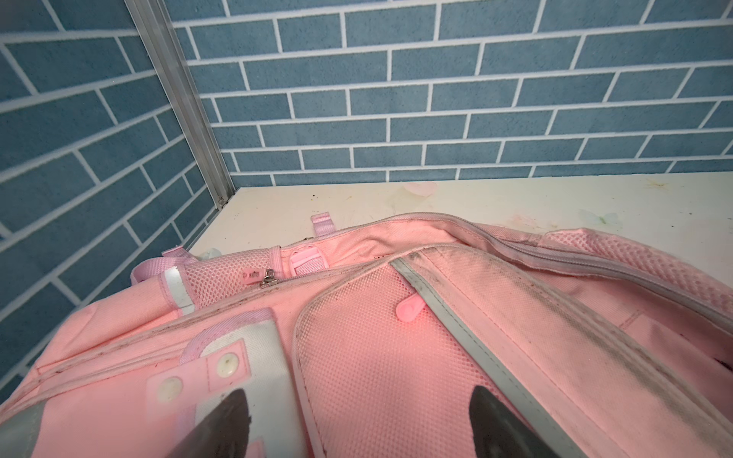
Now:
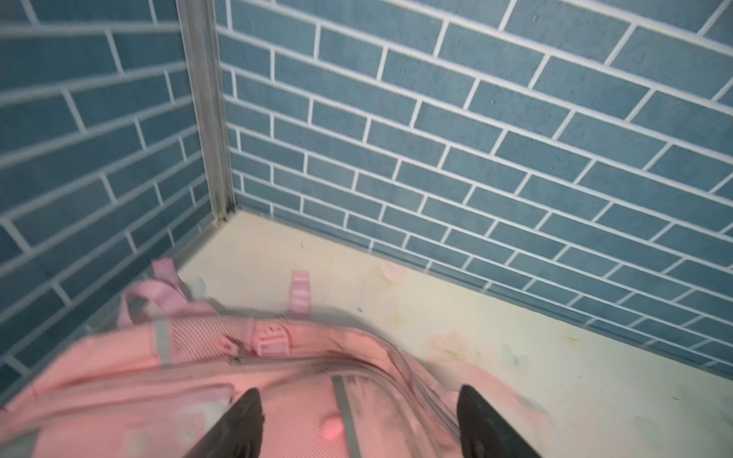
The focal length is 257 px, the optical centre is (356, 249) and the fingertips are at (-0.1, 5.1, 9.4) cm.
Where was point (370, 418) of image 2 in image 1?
[454, 282]
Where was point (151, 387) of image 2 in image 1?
[173, 333]
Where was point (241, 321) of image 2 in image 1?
[264, 252]
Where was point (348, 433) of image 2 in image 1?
[433, 304]
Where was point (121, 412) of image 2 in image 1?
[143, 364]
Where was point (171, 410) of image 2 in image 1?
[201, 347]
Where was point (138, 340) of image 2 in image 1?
[149, 293]
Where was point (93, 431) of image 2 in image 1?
[112, 390]
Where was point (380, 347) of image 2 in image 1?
[435, 229]
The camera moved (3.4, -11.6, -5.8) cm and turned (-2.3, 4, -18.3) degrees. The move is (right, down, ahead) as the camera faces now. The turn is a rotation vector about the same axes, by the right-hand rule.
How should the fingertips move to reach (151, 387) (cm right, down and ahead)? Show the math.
Same point in image 1: (173, 333)
Lens distortion: small
With the camera's turn undone = (173, 333) rotated by (2.3, -4, 18.3) degrees = (130, 259)
Parallax in y = 259 - 387 = -128 px
Pixels from centre = 259 - 249 = 10 px
Depth = (focal length × move down - pixels from centre × move ahead) / parallax = (257 × (-11.6) - 10 × (-5.8)) / (-128) = (-2981.2 - (-58)) / (-128) = -2923.2 / (-128) = 22.8 cm
Right of the camera ≈ -18.3 cm
Down from the camera ≈ 11.4 cm
From the fingertips = (right, down, depth) - fingertips = (-18.3, 11.4, 22.8) - (-0.1, 5.1, 9.4) = (-18.2, 6.3, 13.4) cm
Between the fingers? no
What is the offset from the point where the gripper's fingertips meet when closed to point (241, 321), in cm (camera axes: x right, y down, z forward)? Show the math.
Same point in image 1: (264, 252)
Lens distortion: small
With the camera's turn undone = (264, 252) rotated by (2.3, -4, 18.3) degrees = (249, 209)
Parallax in y = 209 - 321 = -112 px
Pixels from centre = 209 - 249 = -40 px
Depth = (focal length × move down - pixels from centre × move ahead) / parallax = (257 × (-11.6) - (-40) × (-5.8)) / (-112) = (-2981.2 - 232) / (-112) = -3213.2 / (-112) = 28.7 cm
Right of the camera ≈ -12.8 cm
Down from the camera ≈ 7.4 cm
From the fingertips = (right, down, depth) - fingertips = (-12.8, 7.4, 28.7) - (-0.1, 5.1, 9.4) = (-12.7, 2.3, 19.3) cm
Between the fingers? no
